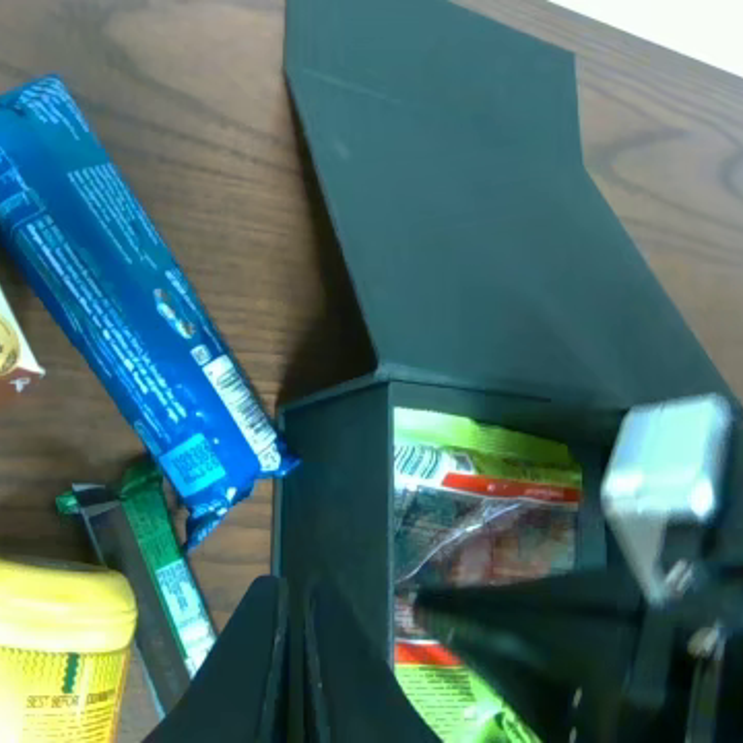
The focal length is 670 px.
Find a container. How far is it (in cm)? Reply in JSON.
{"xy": [36, 618], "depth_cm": 18.8}
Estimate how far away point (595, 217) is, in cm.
37.3
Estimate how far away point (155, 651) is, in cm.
23.6
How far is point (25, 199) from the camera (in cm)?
22.4
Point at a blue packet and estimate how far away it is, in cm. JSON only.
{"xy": [23, 153], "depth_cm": 22.8}
